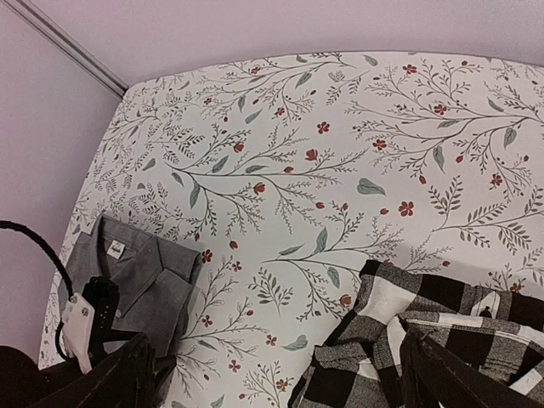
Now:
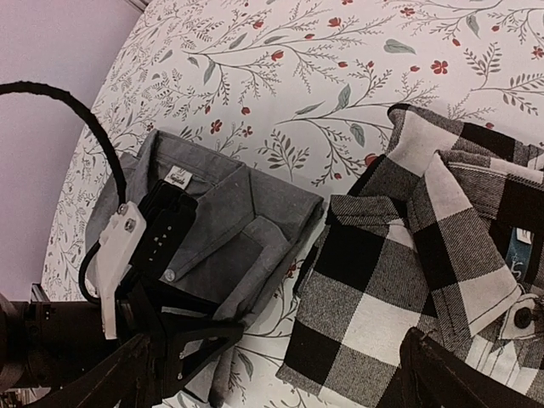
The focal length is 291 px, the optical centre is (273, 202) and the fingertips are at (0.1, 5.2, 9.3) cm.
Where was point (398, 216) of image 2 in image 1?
[366, 356]
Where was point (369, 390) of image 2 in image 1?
out of view
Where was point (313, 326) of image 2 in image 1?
out of view
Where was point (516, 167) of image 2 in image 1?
[460, 317]
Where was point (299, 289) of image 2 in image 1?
[293, 405]
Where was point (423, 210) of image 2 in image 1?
[385, 355]
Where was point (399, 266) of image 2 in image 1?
[367, 393]
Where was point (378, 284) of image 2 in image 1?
[352, 406]
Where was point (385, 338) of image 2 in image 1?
out of view
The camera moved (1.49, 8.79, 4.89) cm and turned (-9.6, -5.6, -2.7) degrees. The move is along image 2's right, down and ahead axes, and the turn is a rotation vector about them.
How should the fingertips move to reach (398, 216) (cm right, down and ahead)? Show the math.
Same point in image 1: (366, 356)
Lens distortion: too large to triangulate
Depth by eye ≈ 17.1 cm
Right of the camera ≈ 7.8 cm
Down from the camera ≈ 0.9 cm
From the fingertips = (right, down, depth) − fingertips = (7.8, 0.9, 17.1) − (0.1, 5.2, 9.3) = (7.7, -4.3, 7.8) cm
Between the fingers? no
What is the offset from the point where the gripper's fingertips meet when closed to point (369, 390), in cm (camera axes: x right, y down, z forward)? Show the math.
Same point in image 1: out of view, so can't triangulate
Depth by eye ≈ 14.5 cm
Right of the camera ≈ 5.9 cm
Down from the camera ≈ 11.5 cm
From the fingertips = (right, down, depth) − fingertips = (5.9, 11.5, 14.5) − (0.1, 5.2, 9.3) = (5.8, 6.3, 5.2) cm
Between the fingers? no
